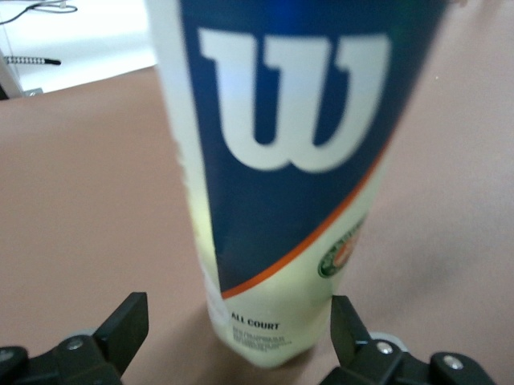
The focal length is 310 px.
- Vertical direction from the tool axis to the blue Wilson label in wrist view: up
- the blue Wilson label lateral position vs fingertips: 20 mm to the right
